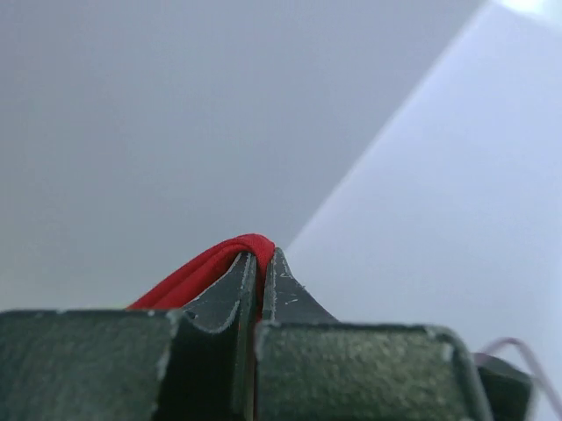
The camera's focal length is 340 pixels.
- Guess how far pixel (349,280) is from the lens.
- about 86.2 cm
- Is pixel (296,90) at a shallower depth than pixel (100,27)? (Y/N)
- N
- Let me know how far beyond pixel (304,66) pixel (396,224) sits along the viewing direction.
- about 22.3 cm
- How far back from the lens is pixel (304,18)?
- about 50.4 cm
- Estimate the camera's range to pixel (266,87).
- about 55.0 cm
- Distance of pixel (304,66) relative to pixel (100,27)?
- about 31.0 cm
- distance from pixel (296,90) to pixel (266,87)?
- about 6.6 cm
